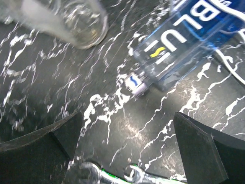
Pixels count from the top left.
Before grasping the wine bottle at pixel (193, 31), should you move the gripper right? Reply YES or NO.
YES
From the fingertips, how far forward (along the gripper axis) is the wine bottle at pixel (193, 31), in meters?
0.102 m
